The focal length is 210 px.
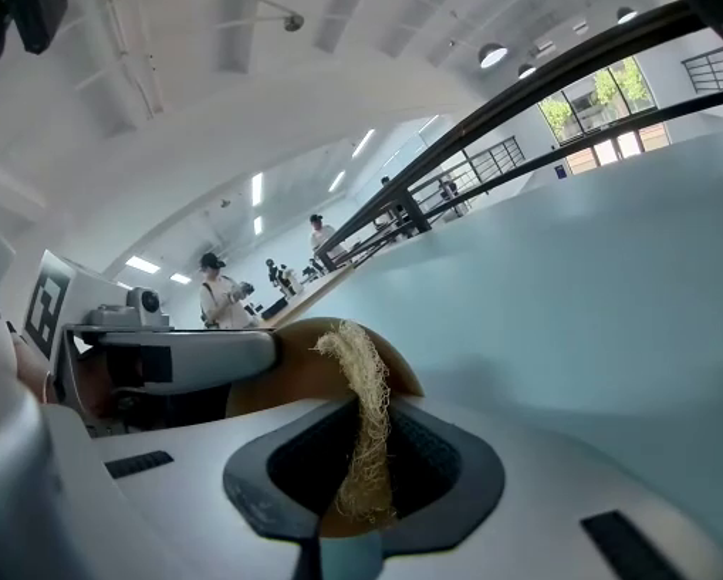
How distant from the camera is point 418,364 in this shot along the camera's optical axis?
0.200m

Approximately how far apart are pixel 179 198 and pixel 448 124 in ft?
18.351

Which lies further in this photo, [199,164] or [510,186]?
[510,186]

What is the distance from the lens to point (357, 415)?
3.76 inches

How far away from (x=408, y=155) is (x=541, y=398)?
6.342 metres

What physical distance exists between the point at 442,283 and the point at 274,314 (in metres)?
1.784

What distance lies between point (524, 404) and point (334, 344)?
0.396 ft

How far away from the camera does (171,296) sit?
14.306ft

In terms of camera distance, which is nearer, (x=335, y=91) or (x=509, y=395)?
(x=509, y=395)

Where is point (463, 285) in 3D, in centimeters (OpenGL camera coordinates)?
(13.8, 0.6, -27.2)

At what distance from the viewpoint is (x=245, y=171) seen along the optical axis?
2.434m

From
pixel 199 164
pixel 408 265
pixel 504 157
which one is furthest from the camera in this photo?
pixel 504 157

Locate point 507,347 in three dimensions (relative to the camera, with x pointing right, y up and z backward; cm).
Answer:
(11.4, -4.6, -14.6)

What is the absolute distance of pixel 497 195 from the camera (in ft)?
13.265

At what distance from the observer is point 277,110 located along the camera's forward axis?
7.546ft

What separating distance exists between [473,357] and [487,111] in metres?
0.722

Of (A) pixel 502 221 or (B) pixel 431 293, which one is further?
(A) pixel 502 221

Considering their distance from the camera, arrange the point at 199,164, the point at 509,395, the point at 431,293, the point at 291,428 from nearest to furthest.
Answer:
the point at 291,428, the point at 509,395, the point at 431,293, the point at 199,164

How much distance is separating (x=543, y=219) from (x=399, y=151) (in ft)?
20.538

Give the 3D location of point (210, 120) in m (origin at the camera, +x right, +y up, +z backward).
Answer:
(-1.881, 2.088, -1.910)

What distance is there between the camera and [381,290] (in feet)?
1.601

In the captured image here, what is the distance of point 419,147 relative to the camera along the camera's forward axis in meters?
4.847

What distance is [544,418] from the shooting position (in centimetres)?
8.6
